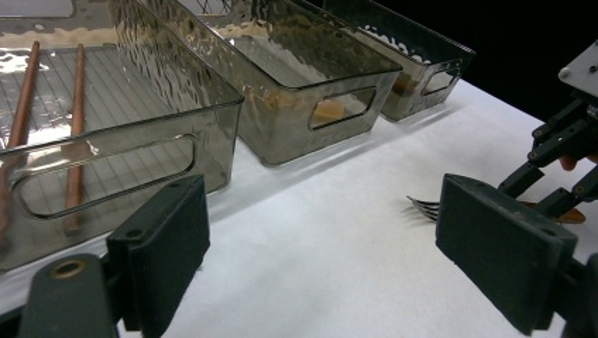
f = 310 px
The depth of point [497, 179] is 33.6 cm.
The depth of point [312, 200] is 24.6 cm.
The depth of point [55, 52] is 31.4 cm.
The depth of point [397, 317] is 18.9 cm.
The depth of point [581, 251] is 27.8 cm.
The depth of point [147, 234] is 6.4 cm.
